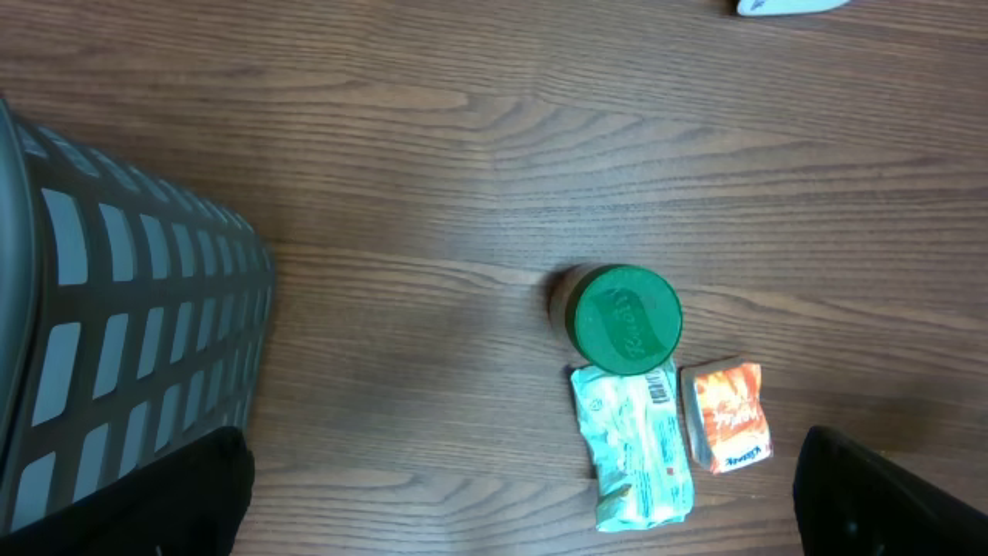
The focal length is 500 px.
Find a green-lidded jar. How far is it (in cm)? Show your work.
Location: (615, 308)
Endpoints: (615, 264), (615, 372)
Size in the image = 372 - 264 = 108 px
Actual size: about 6.3 cm
Distance from the camera = focal length * actual size / size in the image = 500 * 6.3 / 108 = 29.2 cm
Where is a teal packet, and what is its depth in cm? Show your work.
Location: (625, 403)
Endpoints: (590, 452), (681, 438)
Size in the image = sqrt((681 - 590)^2 + (452 - 438)^2) = 92 px
Actual size: about 6.5 cm
Distance from the camera = focal length * actual size / size in the image = 500 * 6.5 / 92 = 35.3 cm
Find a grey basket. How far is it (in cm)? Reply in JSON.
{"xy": [139, 269], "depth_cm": 16.0}
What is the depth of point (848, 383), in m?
0.393
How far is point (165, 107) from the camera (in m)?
0.356
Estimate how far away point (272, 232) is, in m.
0.363
